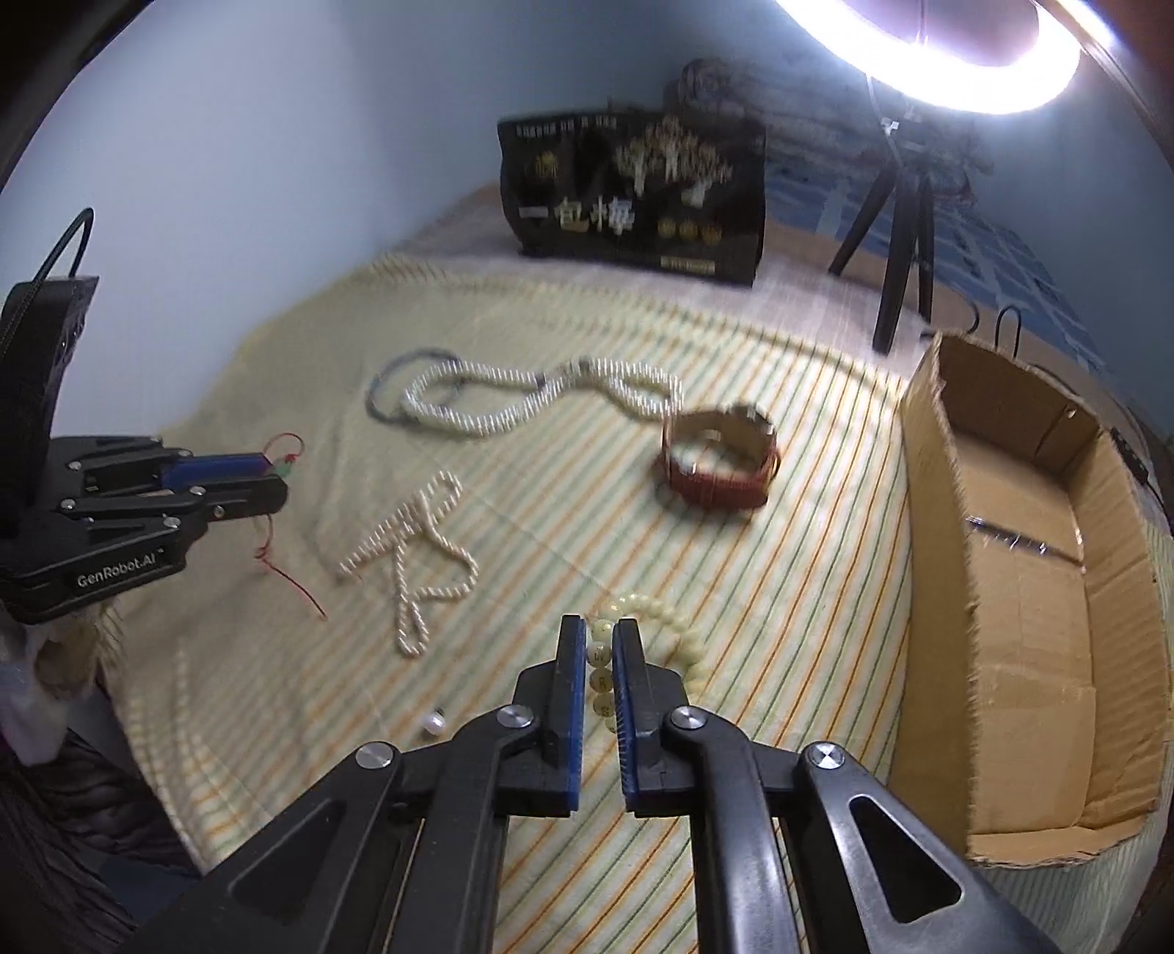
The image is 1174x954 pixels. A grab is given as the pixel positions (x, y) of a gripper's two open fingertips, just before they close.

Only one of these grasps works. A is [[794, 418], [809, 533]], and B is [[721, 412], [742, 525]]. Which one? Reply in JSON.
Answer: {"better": "B", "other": "misses"}

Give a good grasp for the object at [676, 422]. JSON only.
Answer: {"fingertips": [[638, 445], [797, 480]]}

